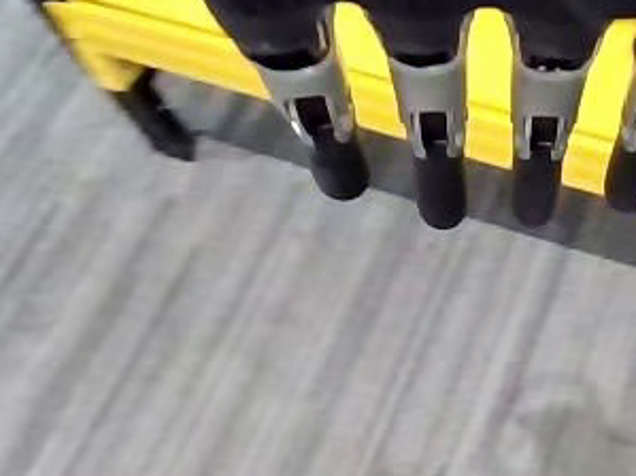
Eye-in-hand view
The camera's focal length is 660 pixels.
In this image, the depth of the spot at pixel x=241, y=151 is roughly 86.1 cm.
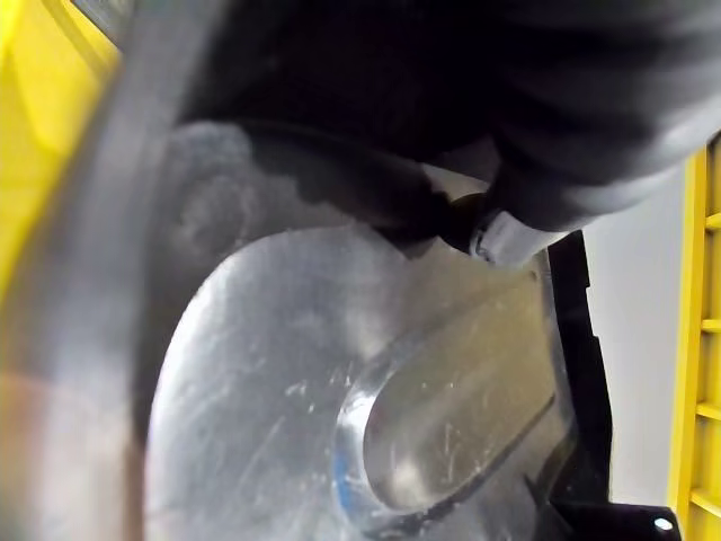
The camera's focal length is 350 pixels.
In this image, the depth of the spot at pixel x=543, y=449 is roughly 15.5 cm.
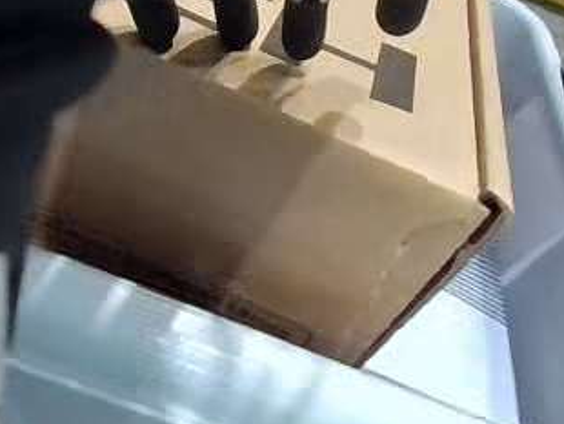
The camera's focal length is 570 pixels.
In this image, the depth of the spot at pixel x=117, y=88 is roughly 16.4 cm.
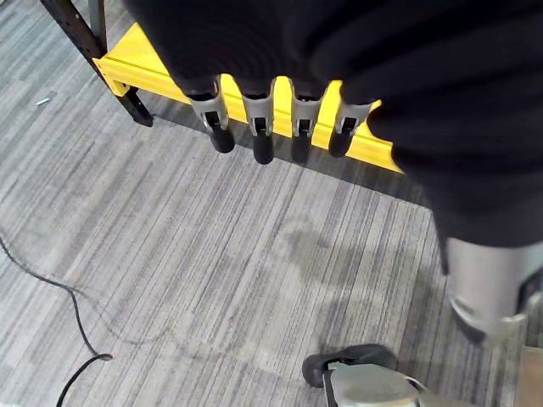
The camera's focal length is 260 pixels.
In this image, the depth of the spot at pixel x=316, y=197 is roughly 67.1 cm.
